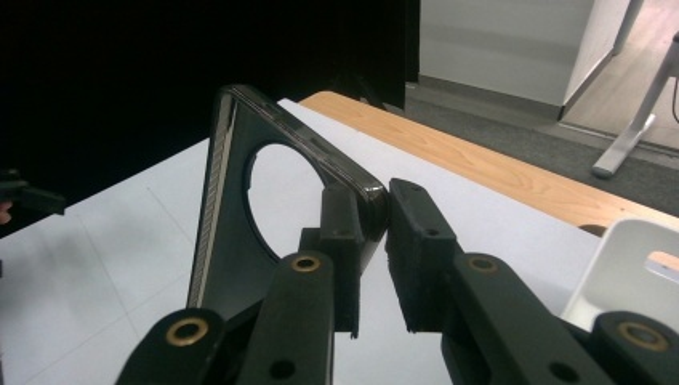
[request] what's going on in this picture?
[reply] a black two-fingered gripper is at the edge of a dark, flat-sided object with a big round hole, above a white-topped table with a wooden edge.
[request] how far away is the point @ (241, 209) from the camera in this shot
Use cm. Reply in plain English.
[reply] Measured from the camera, the point @ (241, 209) is 15.9 centimetres away.
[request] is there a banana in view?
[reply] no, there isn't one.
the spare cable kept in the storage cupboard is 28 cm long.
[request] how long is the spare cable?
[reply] the spare cable is 28 cm long.
